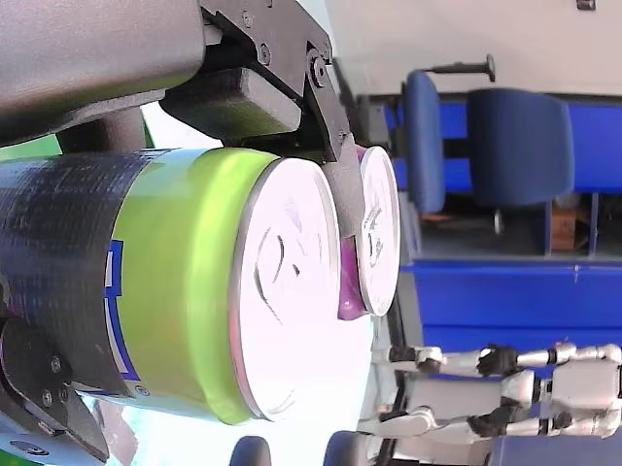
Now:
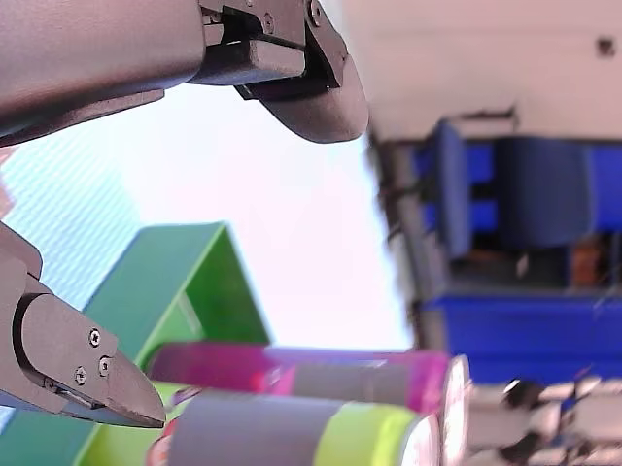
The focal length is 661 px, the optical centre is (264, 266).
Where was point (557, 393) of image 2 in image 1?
[532, 361]
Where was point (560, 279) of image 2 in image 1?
[537, 245]
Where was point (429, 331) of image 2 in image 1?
[400, 298]
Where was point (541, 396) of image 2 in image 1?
[516, 363]
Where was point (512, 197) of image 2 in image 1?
[487, 153]
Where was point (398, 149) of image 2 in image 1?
[370, 104]
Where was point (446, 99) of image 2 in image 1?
[419, 54]
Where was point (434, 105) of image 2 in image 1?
[407, 60]
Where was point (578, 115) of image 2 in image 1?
[556, 73]
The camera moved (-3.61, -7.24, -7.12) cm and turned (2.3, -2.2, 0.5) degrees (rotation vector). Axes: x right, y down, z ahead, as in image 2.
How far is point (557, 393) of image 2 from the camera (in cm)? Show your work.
In image 1: (532, 361)
Lens distortion: too large to triangulate
Depth ≈ 212.2 cm
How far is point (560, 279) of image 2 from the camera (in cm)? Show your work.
In image 1: (537, 245)
Lens distortion: too large to triangulate
Depth ≈ 297.9 cm
